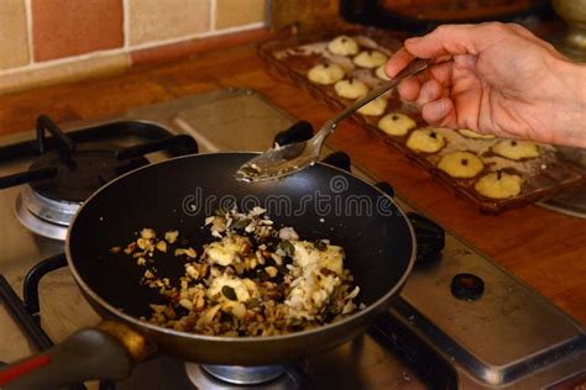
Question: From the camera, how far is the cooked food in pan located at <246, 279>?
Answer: around 95.6 cm

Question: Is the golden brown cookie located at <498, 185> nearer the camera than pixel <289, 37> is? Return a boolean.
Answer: true

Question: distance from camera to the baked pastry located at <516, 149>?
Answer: around 119.9 cm

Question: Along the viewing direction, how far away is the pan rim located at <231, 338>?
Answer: around 82.3 cm

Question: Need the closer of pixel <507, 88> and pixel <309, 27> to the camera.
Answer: pixel <507, 88>

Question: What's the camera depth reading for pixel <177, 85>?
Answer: around 128.5 cm

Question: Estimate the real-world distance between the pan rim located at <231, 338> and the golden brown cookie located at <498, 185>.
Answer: around 39.2 cm

